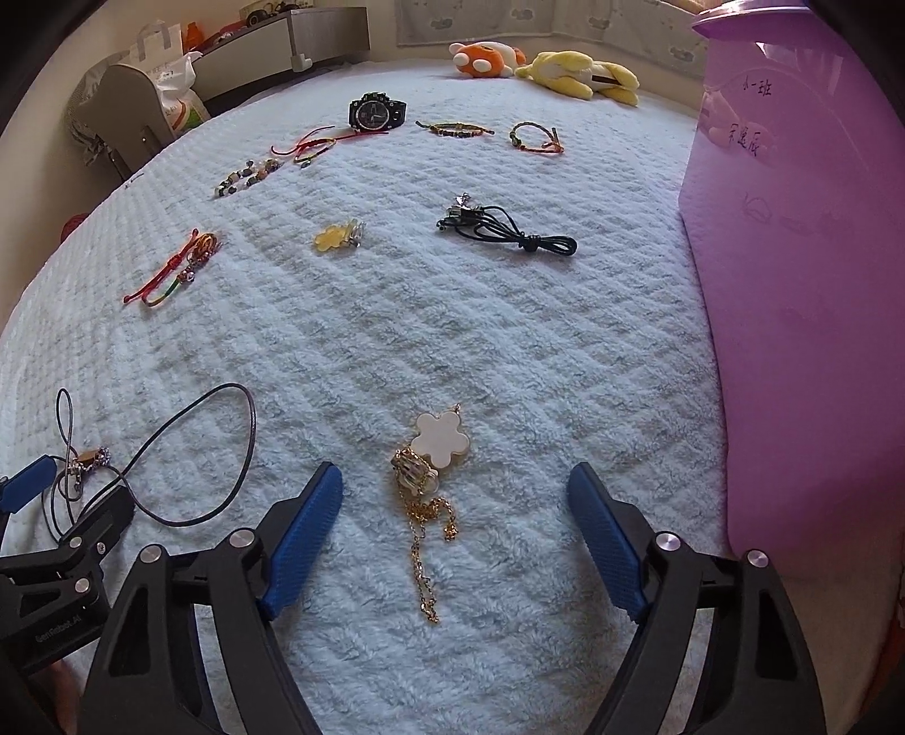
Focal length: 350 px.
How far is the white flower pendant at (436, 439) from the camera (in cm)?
12.1
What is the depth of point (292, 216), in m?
0.201
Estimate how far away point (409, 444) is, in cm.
11.9
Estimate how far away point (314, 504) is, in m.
0.090
